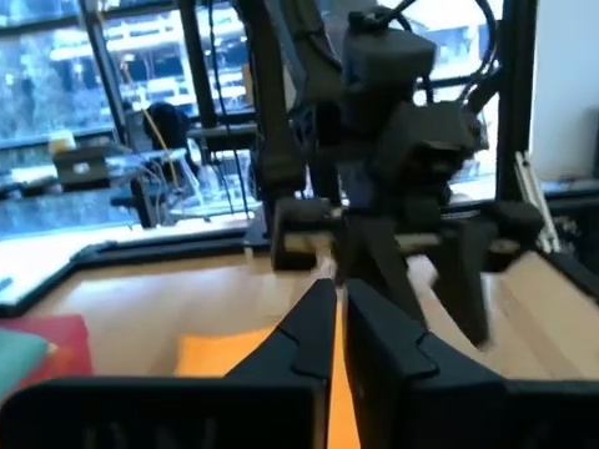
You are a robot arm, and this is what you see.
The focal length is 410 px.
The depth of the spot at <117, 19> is 3.03 m.
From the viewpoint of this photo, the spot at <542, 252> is 0.53 m away.
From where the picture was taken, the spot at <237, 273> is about 0.61 m away.
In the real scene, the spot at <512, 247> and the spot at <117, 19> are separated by 3.49 m, point to point.
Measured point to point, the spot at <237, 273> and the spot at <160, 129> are 2.65 m apart.
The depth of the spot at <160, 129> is 2.97 m.
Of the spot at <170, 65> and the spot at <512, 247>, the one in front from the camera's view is the spot at <512, 247>.
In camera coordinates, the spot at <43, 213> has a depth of 3.50 m.
